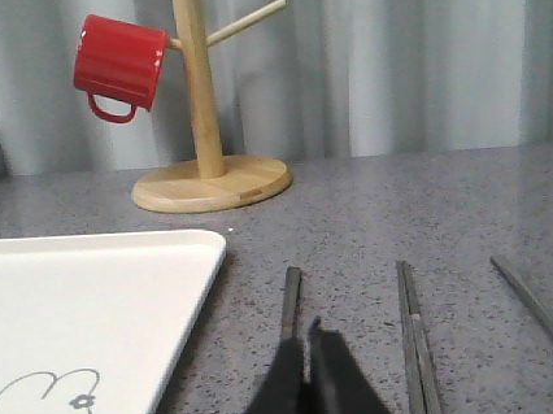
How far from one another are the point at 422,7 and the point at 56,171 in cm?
43.0

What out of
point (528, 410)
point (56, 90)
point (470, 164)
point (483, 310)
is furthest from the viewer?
point (56, 90)

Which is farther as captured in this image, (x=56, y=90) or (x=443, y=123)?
(x=56, y=90)

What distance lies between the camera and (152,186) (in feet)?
1.95

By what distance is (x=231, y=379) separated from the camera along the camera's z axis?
31.0 centimetres

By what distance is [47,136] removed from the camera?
72.5 centimetres

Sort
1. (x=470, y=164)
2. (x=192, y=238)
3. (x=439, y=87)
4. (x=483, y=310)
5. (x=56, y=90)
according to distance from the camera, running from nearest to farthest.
(x=483, y=310) < (x=192, y=238) < (x=470, y=164) < (x=439, y=87) < (x=56, y=90)

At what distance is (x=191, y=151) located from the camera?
2.351ft

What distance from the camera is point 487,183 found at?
1.799ft

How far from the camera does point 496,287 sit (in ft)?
1.22

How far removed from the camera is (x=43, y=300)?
1.348ft

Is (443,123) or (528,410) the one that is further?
(443,123)

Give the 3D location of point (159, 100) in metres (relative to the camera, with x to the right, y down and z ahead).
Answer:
(-0.125, -0.113, 0.687)

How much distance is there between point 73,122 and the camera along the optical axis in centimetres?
72.3

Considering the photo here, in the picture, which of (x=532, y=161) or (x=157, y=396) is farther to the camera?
(x=532, y=161)

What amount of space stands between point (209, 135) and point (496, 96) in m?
0.29

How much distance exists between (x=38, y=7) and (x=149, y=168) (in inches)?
7.84

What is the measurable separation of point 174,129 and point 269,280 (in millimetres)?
339

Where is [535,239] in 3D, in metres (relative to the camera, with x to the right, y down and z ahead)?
(0.176, 0.022, 0.430)

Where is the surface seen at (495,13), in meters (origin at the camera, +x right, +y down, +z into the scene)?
(0.211, -0.187, 0.614)

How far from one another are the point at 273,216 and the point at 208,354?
0.666 feet

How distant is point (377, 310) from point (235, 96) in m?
0.38

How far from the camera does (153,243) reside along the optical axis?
46.8 centimetres
